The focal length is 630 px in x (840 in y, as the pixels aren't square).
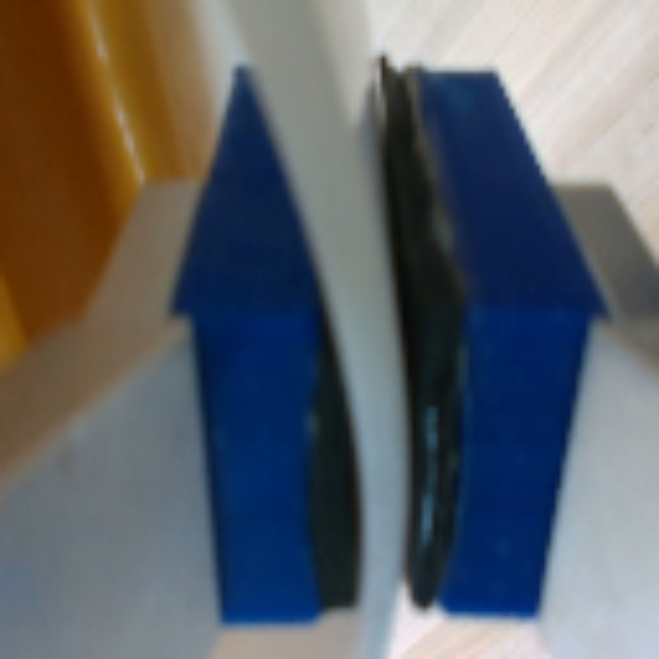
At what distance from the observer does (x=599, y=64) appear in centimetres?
26.4

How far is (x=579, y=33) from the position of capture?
25.9 centimetres

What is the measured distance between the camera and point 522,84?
0.878ft

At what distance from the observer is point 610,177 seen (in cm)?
28.5

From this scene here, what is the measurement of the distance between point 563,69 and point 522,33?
0.022 meters

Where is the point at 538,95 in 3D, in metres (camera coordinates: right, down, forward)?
(0.087, -0.073, 0.269)

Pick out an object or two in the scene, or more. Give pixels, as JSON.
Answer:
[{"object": "hot dogs", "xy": [64, 157]}]

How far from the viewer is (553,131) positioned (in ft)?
0.903

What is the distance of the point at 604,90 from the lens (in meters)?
0.268

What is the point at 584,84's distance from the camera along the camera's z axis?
10.53 inches

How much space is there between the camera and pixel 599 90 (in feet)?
0.880

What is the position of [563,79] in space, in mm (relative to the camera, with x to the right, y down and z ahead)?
(97, -77, 267)
